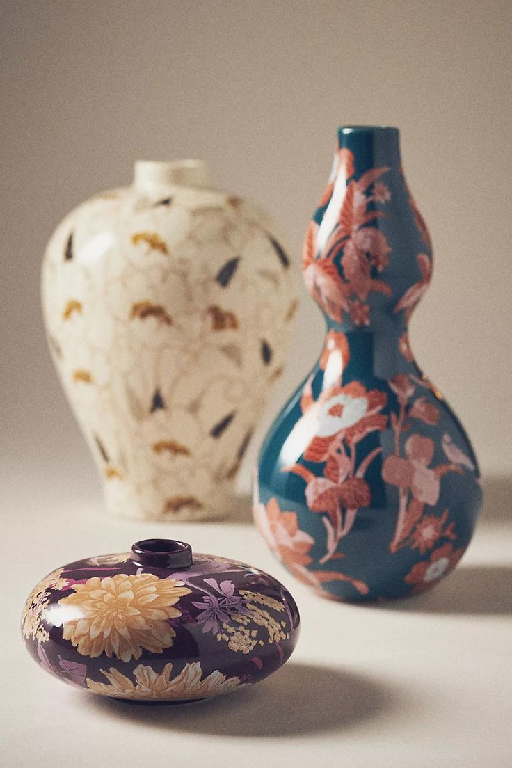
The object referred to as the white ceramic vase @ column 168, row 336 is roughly 0.26 meters long.
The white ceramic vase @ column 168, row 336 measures 0.18 meters across.
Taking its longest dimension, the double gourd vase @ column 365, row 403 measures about 0.30 meters.
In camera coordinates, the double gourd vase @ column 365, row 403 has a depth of 1.32 meters.
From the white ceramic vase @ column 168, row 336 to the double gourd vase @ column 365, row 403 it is 0.23 meters.
